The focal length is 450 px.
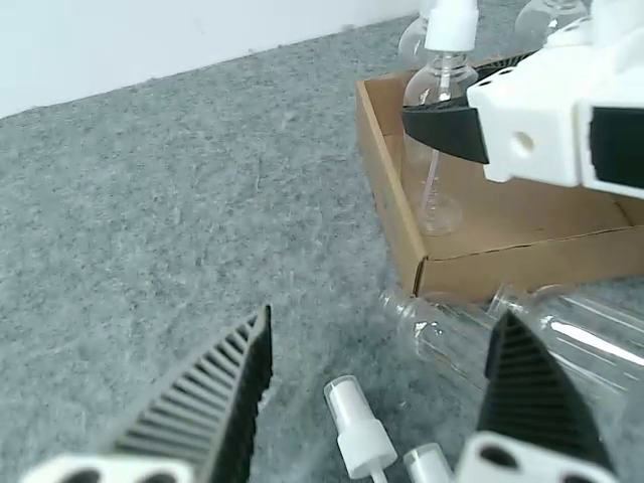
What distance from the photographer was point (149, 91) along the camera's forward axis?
0.41 metres

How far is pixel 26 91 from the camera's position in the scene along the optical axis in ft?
1.30

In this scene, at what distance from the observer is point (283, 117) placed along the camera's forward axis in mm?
372

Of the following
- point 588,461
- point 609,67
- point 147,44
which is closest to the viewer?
point 588,461

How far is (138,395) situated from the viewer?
235 mm

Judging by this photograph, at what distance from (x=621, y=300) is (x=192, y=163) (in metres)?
0.29

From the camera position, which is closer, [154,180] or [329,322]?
[329,322]

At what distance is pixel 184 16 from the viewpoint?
39.8 centimetres

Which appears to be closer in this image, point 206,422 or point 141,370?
point 206,422

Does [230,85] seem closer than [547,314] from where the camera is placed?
No

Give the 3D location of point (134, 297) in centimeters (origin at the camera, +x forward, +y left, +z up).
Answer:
(27.3, 11.2, -3.2)

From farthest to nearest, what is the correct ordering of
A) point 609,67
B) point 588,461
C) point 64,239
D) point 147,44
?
point 147,44, point 64,239, point 609,67, point 588,461

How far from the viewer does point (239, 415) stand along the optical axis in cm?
8.8

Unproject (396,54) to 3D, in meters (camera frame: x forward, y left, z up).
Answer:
(0.418, -0.070, 0.174)

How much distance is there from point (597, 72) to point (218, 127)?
0.29 meters

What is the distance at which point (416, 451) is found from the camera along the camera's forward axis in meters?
0.21

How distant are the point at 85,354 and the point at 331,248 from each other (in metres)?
0.15

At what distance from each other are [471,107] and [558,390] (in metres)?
0.11

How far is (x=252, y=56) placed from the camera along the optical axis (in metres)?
0.44

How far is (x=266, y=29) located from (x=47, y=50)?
0.618ft

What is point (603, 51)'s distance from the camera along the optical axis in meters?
0.14

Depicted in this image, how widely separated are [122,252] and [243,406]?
23.6 centimetres

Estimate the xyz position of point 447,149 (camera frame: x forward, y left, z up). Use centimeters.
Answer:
(19.1, -5.3, 4.0)
